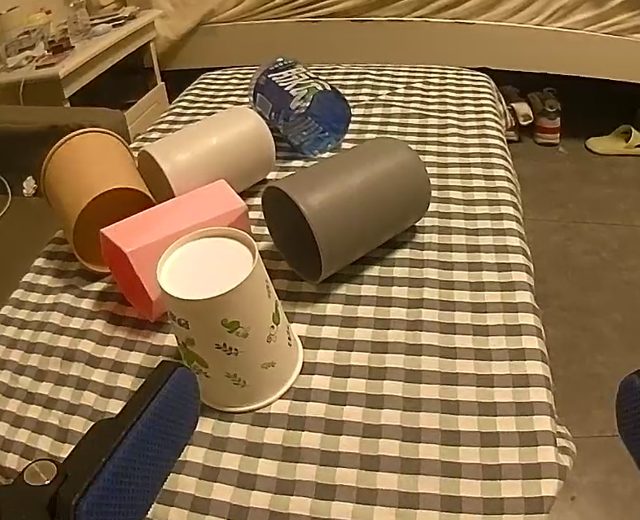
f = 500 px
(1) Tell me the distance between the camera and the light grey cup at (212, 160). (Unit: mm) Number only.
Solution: 378
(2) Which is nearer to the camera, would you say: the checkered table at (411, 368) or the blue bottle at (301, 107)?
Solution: checkered table
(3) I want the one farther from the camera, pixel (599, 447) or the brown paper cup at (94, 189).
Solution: pixel (599, 447)
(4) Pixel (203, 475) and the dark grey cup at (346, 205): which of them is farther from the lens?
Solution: dark grey cup at (346, 205)
